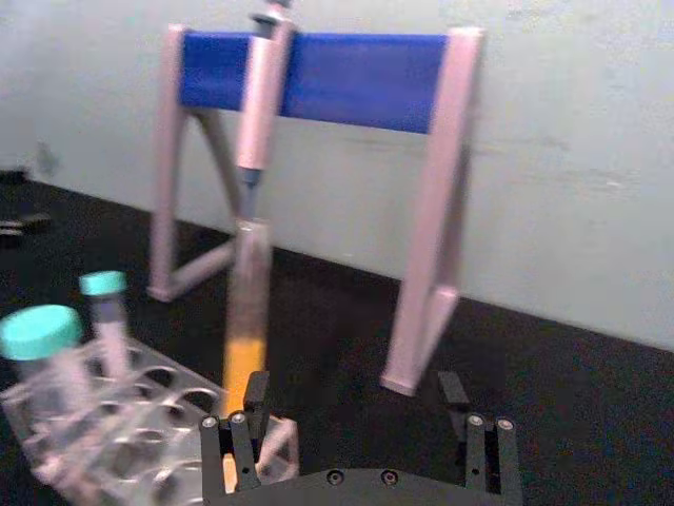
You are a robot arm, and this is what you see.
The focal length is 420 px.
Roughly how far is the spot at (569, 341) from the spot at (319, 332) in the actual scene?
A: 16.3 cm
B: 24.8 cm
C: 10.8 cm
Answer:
B
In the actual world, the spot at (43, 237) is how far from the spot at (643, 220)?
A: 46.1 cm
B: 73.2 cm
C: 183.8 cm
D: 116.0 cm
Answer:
B
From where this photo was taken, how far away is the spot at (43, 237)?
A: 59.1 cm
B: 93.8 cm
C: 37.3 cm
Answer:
A
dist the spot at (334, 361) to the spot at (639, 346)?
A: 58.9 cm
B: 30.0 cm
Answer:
B
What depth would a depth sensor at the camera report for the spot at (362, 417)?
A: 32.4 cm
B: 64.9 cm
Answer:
A
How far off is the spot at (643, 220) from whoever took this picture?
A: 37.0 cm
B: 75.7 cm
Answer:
A
